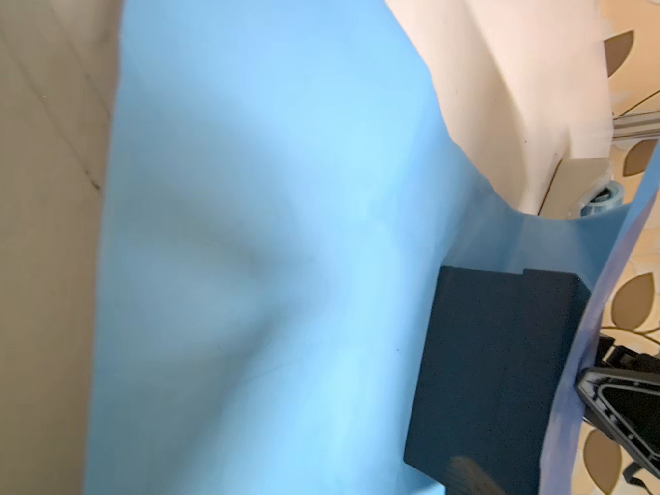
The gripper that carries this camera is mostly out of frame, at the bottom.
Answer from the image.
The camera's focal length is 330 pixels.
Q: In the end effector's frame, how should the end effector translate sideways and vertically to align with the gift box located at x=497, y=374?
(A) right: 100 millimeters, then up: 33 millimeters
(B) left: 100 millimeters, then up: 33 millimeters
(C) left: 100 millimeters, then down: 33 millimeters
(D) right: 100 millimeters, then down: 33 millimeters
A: (D) right: 100 millimeters, then down: 33 millimeters
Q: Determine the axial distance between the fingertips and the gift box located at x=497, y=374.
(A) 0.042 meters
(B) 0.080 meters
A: (B) 0.080 meters
